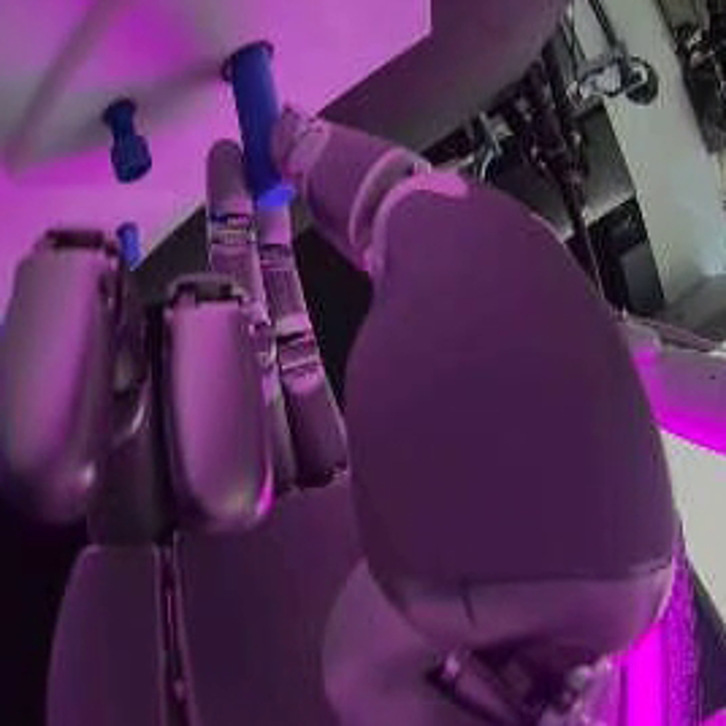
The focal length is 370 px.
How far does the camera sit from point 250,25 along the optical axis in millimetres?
98

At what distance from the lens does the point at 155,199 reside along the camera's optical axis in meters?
0.17

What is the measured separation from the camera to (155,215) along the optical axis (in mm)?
197

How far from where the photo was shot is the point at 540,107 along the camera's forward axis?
460 mm

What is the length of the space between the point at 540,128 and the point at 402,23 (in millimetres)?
441

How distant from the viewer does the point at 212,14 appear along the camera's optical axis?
8.3cm

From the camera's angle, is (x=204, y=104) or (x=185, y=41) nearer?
(x=185, y=41)

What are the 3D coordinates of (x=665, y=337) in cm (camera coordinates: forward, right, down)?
(38.3, 39.5, -0.7)

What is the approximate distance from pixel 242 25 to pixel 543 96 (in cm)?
53.3

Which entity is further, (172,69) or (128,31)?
(172,69)

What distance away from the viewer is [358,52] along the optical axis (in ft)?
0.53

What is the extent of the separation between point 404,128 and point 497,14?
171 millimetres

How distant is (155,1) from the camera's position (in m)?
0.07

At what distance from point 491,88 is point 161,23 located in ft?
1.50

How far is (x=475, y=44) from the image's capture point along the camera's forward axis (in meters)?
0.24

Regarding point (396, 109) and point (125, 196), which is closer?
point (125, 196)

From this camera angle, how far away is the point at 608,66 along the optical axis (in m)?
0.94

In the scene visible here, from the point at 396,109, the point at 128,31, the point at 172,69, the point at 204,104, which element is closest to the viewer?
the point at 128,31

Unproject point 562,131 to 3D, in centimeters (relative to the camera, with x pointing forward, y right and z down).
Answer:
(47.7, 32.5, -28.4)

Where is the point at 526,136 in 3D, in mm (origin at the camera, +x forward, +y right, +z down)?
(525, 283, -297)

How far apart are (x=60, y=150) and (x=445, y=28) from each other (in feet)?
0.73

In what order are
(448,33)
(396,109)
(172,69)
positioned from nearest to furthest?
(172,69) < (448,33) < (396,109)

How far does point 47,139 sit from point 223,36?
0.07 metres
